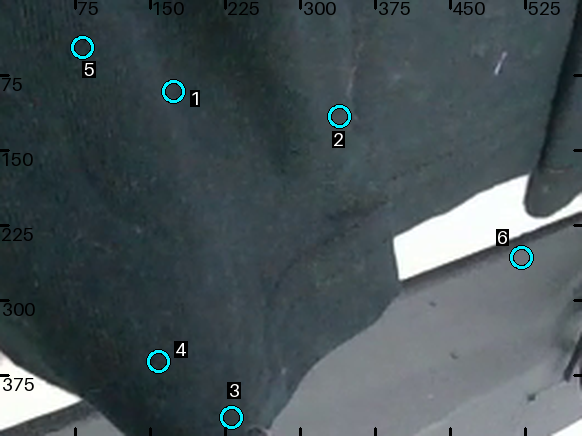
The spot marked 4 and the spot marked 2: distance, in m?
0.062 m

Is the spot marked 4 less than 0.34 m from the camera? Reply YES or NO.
YES

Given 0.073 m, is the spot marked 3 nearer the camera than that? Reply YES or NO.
NO

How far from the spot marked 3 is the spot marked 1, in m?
0.056 m

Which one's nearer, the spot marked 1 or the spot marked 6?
The spot marked 1

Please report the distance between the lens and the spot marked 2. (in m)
0.174 m

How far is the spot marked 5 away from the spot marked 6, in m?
0.176 m

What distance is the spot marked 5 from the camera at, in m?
0.127 m

